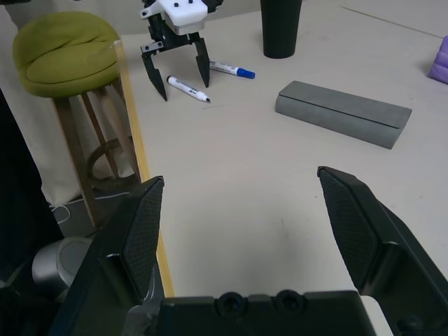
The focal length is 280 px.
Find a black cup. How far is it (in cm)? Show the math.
Position in the image: (281, 14)
Edge pixels: (262, 29), (297, 29)
Apparent size = 297 - 262 = 35 px
Physical size ≈ 6.4 cm
Depth = focal length * physical size / apparent size = 280 * 6.4 / 35 = 51.2 cm
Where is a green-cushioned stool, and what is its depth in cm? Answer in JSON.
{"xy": [64, 59], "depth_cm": 81.8}
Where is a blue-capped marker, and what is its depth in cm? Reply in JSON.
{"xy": [215, 66], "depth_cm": 51.5}
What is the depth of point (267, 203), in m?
0.275
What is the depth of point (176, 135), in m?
0.377
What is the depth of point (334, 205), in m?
0.112
